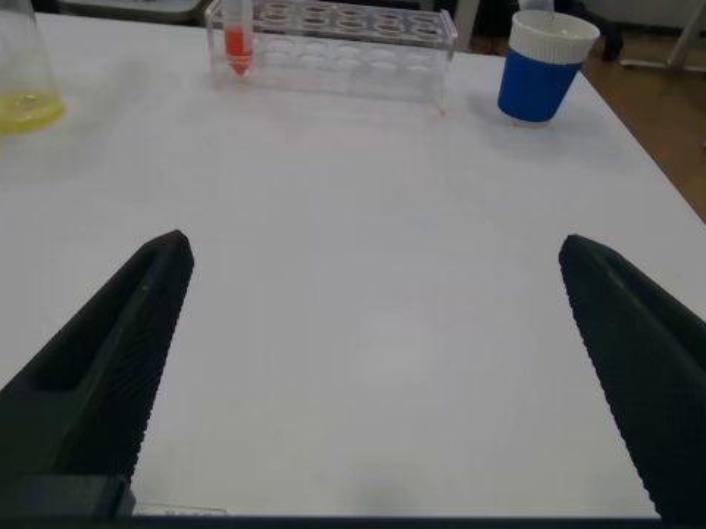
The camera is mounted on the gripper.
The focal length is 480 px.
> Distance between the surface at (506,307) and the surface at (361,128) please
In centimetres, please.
23.6
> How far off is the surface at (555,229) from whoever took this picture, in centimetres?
37.4
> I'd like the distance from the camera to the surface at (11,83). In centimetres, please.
37.9
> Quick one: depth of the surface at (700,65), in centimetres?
290.8
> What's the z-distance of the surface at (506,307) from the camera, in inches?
12.2
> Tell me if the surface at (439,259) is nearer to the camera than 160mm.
No
